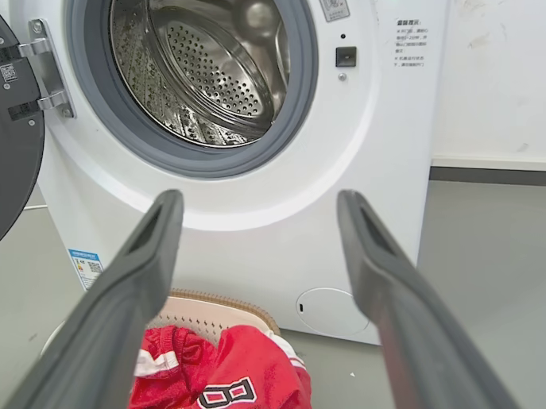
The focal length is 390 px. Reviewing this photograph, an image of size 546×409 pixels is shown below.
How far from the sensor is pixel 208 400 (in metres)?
0.412

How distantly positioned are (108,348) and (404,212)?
1.523 feet

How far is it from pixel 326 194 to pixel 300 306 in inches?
8.80

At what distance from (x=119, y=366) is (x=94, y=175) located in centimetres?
59.2

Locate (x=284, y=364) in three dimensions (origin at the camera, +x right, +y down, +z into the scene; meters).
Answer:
(0.012, 0.173, 0.434)

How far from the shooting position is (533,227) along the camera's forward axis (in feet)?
2.958

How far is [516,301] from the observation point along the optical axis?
2.410ft

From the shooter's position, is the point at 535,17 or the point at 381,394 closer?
the point at 381,394

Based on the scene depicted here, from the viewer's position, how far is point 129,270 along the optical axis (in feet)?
0.265

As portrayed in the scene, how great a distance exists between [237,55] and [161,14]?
190 mm

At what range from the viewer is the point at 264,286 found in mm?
628

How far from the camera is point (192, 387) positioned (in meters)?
0.559

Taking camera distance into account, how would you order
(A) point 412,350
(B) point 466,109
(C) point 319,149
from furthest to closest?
1. (B) point 466,109
2. (C) point 319,149
3. (A) point 412,350

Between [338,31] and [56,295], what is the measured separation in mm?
782

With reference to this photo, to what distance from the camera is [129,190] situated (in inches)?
23.92

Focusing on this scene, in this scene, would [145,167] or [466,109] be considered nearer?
[145,167]

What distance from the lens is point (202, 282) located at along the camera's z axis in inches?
25.98

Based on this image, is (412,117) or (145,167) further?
(145,167)

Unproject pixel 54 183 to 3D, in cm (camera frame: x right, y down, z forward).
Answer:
(-36.3, -3.6, 62.5)

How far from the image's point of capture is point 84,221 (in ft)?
2.158

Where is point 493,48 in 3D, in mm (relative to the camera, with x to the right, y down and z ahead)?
(500, -357, 882)

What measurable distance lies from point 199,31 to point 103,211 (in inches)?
17.58

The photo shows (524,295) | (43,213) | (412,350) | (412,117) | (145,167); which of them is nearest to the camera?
(412,350)
